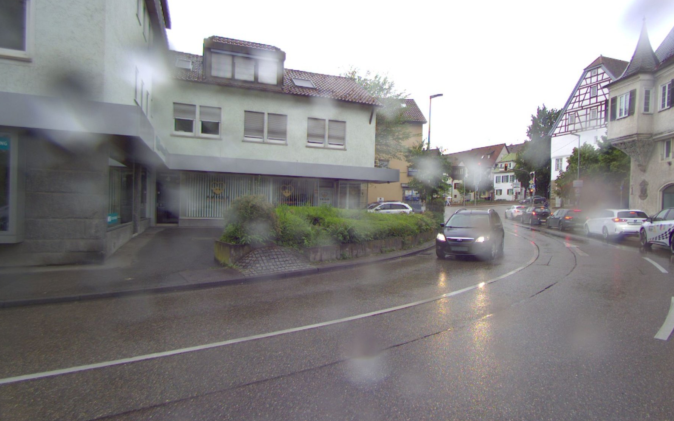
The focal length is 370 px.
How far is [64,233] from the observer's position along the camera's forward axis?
8504 millimetres

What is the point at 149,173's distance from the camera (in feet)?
55.9

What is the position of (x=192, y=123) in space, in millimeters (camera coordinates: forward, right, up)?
(17789, -6917, 3999)

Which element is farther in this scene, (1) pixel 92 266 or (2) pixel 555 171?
(2) pixel 555 171

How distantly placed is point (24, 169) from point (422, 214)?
13678mm

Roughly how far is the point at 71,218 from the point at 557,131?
59.2 metres

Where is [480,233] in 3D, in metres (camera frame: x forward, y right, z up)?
(11.66, 4.50, -0.70)

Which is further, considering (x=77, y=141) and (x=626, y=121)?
(x=626, y=121)

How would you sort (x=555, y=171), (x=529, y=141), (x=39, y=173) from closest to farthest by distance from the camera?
(x=39, y=173), (x=555, y=171), (x=529, y=141)

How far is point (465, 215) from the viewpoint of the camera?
11746mm

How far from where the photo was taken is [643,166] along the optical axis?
2323cm

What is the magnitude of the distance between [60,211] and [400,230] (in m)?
10.3

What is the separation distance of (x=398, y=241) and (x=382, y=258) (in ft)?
6.62

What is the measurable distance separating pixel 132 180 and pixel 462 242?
11.8m

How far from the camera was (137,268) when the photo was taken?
837 centimetres

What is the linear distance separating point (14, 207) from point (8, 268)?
1257 mm

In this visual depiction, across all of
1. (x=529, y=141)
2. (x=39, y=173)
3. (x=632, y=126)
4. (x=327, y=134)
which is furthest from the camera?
(x=529, y=141)

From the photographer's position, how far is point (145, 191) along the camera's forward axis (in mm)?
17080

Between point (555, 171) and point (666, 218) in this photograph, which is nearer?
point (666, 218)

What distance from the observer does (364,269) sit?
11841 mm

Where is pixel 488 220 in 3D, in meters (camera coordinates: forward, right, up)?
(11.55, 4.70, -0.29)

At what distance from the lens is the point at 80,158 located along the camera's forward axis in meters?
8.52

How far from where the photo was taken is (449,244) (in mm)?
11916
